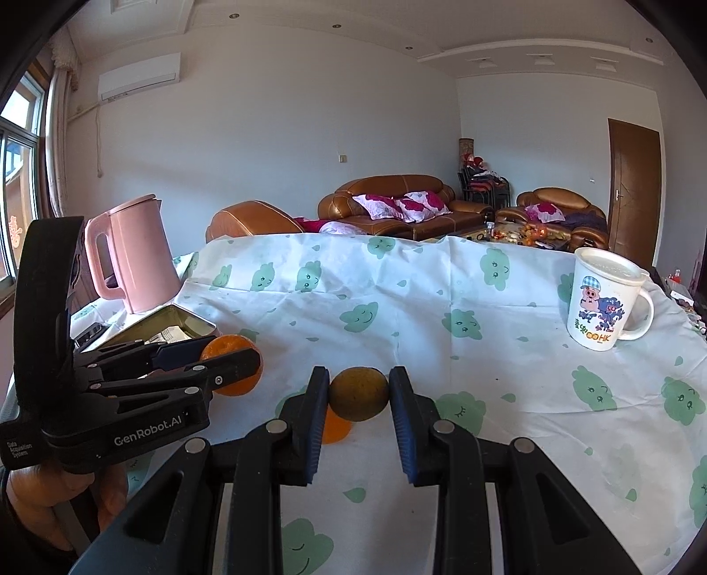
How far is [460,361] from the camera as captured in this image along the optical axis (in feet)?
0.780

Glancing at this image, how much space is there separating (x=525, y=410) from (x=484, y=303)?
18.4cm

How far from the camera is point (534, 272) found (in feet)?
1.051

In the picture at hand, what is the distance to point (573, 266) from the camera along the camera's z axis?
30.9 cm

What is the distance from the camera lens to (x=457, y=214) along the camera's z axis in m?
2.971

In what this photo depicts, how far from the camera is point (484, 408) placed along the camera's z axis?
183 mm

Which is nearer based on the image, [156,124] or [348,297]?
[348,297]

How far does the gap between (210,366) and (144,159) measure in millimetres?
2581

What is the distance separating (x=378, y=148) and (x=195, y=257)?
3.135 meters

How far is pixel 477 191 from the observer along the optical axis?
3519mm

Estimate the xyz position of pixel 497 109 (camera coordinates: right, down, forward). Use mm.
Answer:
(2271, -3144, 3085)

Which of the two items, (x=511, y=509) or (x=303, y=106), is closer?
(x=511, y=509)

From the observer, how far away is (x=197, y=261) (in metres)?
0.509

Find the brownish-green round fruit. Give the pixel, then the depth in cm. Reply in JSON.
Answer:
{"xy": [359, 394], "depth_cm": 10.8}

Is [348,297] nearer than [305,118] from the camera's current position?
Yes

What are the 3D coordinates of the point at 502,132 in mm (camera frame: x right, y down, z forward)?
(2320, -2755, 3224)

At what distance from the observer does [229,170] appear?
208.3 cm

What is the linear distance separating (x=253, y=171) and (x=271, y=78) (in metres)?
1.072
